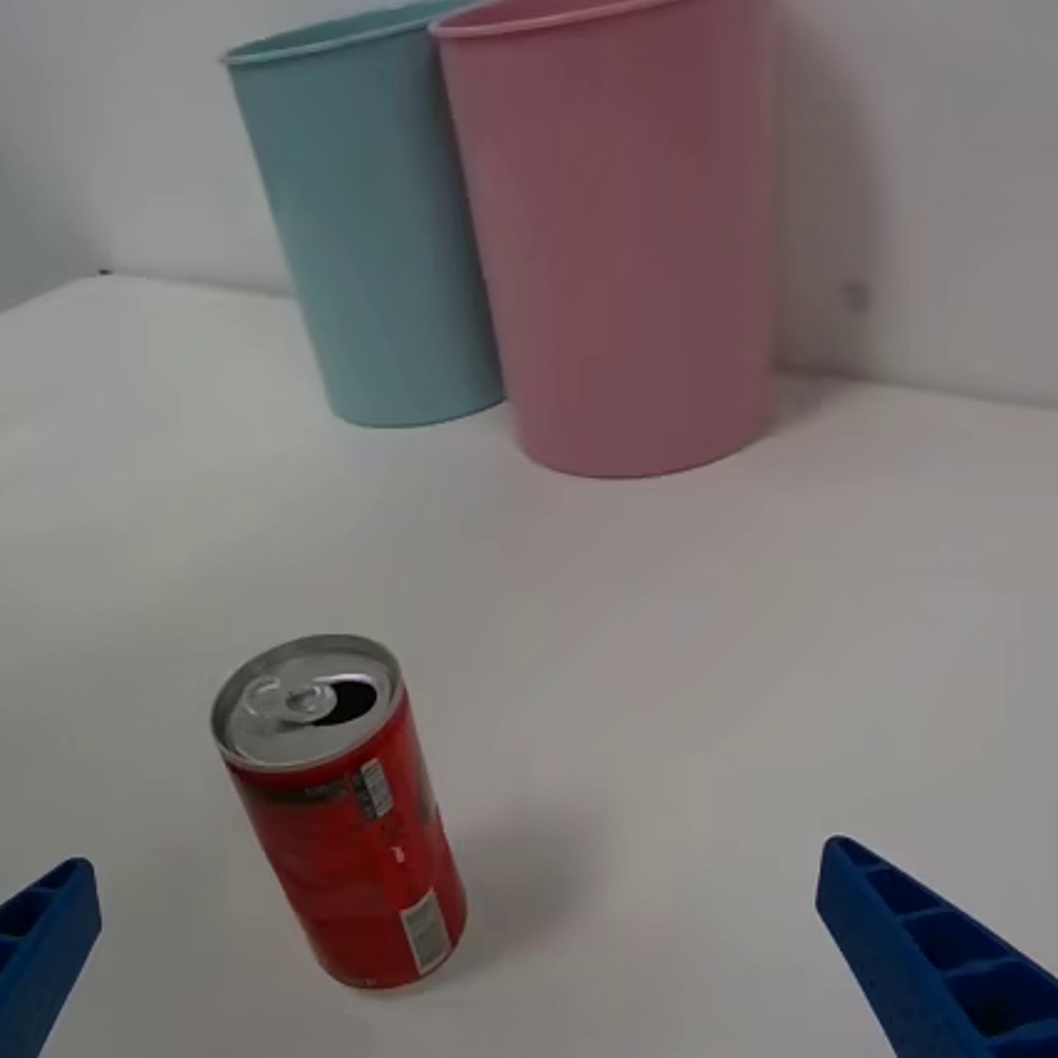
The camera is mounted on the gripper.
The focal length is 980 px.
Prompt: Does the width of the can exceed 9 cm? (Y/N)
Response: N

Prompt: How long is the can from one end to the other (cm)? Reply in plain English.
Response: The span of the can along its longest direction is 10.9 cm.

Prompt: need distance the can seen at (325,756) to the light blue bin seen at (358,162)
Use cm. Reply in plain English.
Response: The segment joining the can seen at (325,756) and the light blue bin seen at (358,162) has a length of 39.8 cm.

